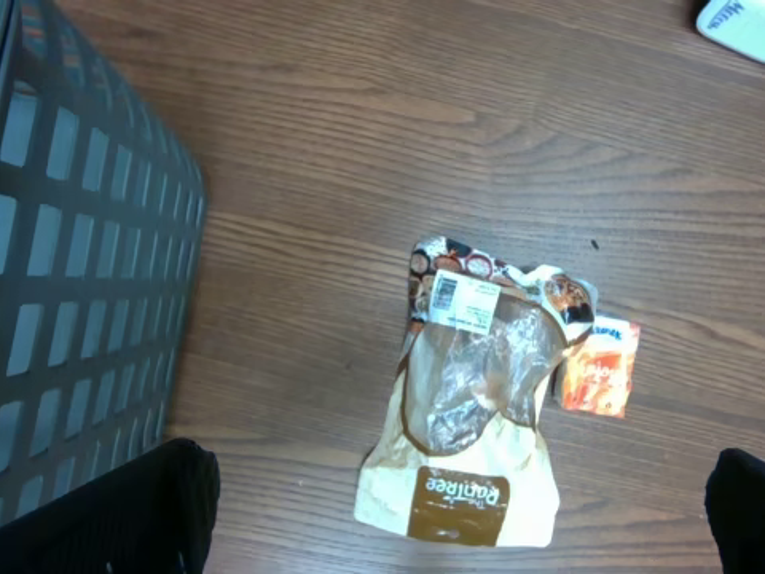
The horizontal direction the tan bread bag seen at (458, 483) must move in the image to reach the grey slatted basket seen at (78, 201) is left.
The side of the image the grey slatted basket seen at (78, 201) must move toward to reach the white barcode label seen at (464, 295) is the right.
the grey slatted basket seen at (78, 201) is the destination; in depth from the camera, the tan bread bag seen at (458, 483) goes closer
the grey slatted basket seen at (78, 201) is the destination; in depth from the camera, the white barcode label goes closer
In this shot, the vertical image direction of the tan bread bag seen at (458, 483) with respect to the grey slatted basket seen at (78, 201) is down.
